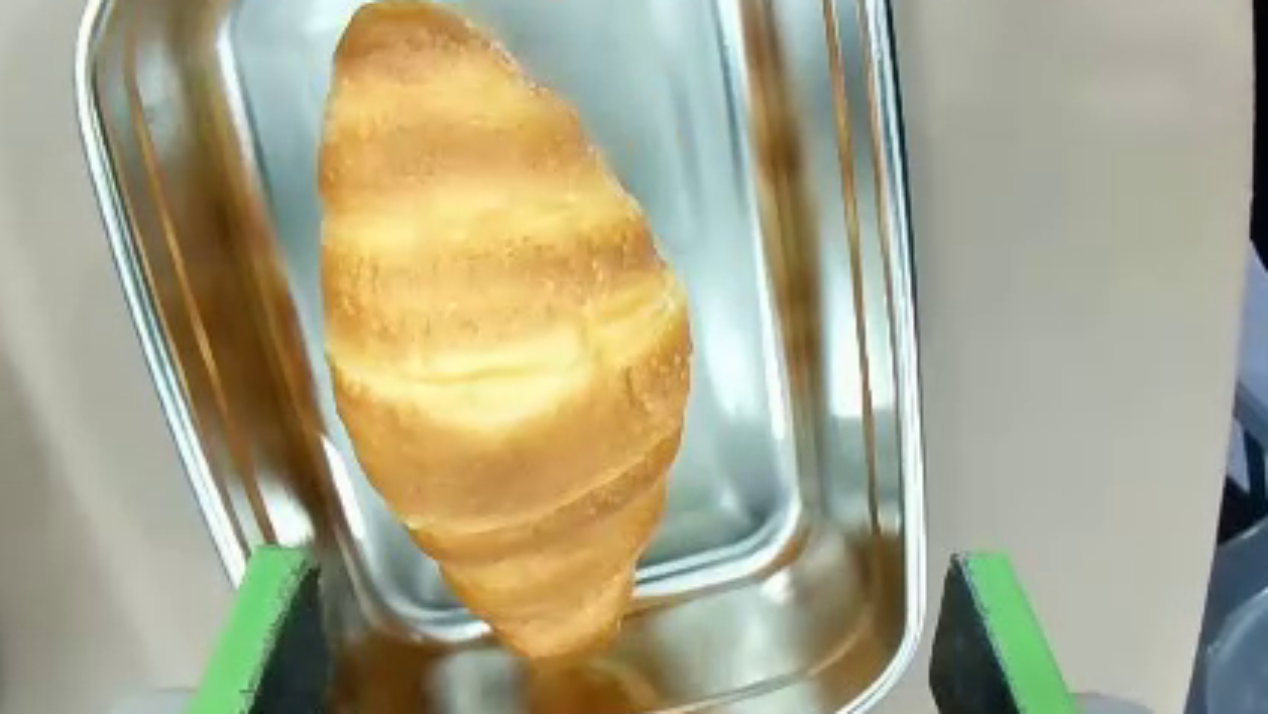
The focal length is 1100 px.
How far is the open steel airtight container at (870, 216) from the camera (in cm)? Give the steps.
Real size ≈ 12.8 cm
Edges: (153, 374), (911, 248)
Size in the image = √((911 - 153)² + (374 - 248)²) = 768 px
Depth = focal length · real size / size in the image = 1100 · 12.8 / 768 = 18.3 cm
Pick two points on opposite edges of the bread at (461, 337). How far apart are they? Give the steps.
Real size ≈ 6.8 cm
Edges: (325, 337), (691, 337)
Size in the image = 691 - 325 = 366 px
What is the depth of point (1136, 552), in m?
0.290
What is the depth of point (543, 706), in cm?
23.2
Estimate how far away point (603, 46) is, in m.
0.219
